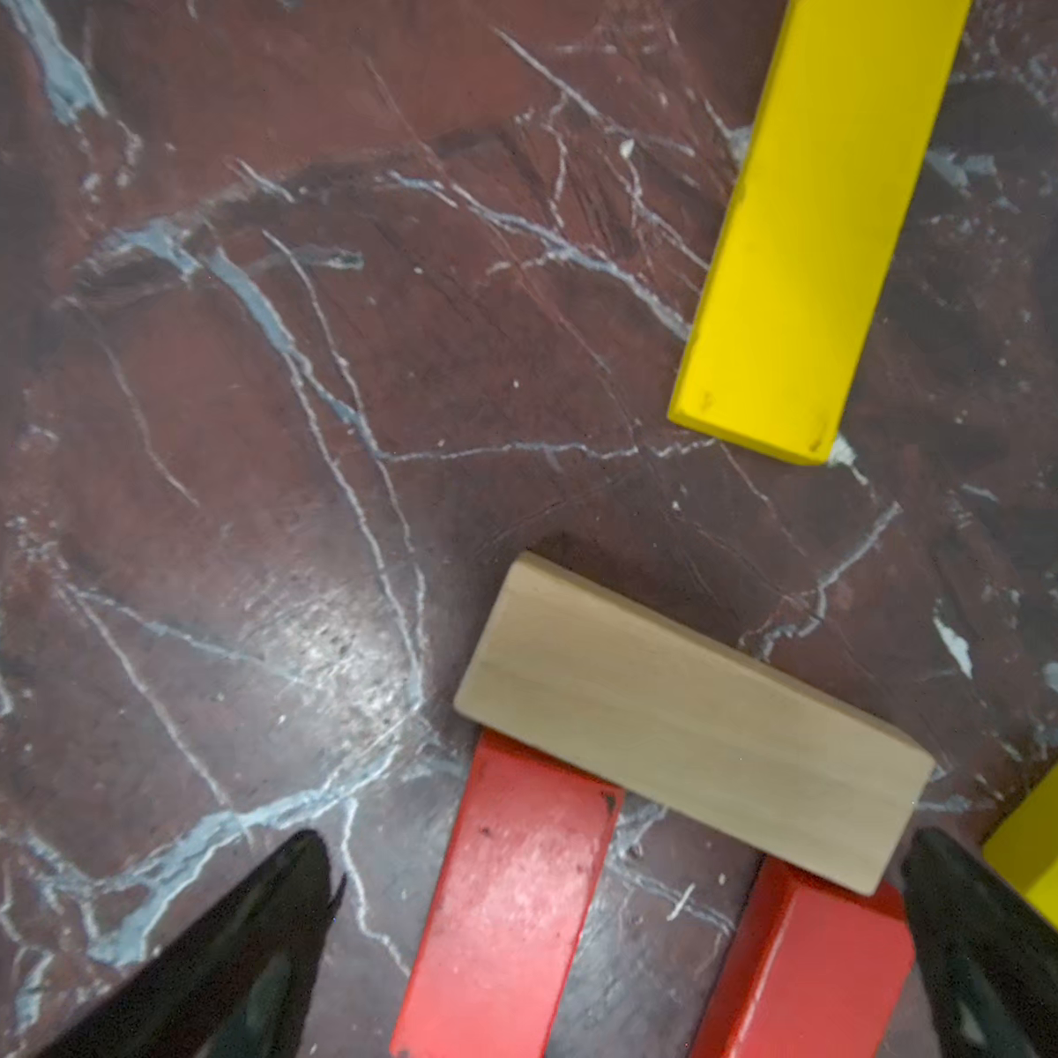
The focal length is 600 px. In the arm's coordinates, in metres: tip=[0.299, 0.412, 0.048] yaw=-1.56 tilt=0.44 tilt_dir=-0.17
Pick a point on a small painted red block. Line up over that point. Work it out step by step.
Small painted red block: pixel (537, 813)
Going straight down, the gripper lands at: (610, 799)
Error right in the image ≈ -0.013 m
Error up in the image ≈ -0.003 m
Image right, in the arm's axes = (cos(yaw), sin(yaw)) = (cos(-1.56), sin(-1.56)) = (0.011, -1.000)
Image up, in the arm's axes = (-sin(yaw), cos(yaw)) = (1.000, 0.011)
Move = error right × image right + error up × image up = -0.013 × (0.011, -1.000) + (-0.003) × (1.000, 0.011) = (-0.003, 0.013) m
Goal = tip + move = (0.299, 0.412) + (-0.003, 0.013) = (0.296, 0.425) m
Length of the move = √((-0.003)² + 0.013²) = 0.013 m
Lined up already (within 0.02 m)? 0.013 < 0.02, so yes
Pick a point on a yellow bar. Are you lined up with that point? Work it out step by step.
Yellow bar: pixel (860, 68)
Going straight down, the gripper lands at: (610, 799)
Error right in the image ≈ 0.043 m
Error up in the image ≈ 0.124 m
Image right, in the arm's axes = (cos(yaw), sin(yaw)) = (cos(-1.56), sin(-1.56)) = (0.011, -1.000)
Image up, in the arm's axes = (-sin(yaw), cos(yaw)) = (1.000, 0.011)
Move = error right × image right + error up × image up = 0.043 × (0.011, -1.000) + 0.124 × (1.000, 0.011) = (0.124, -0.042) m
Goal = tip + move = (0.299, 0.412) + (0.124, -0.042) = (0.423, 0.370) m
Length of the move = √(0.124² + (-0.042)²) = 0.131 m
Lined up (within 0.02 m)? 0.131 ≥ 0.02, so no
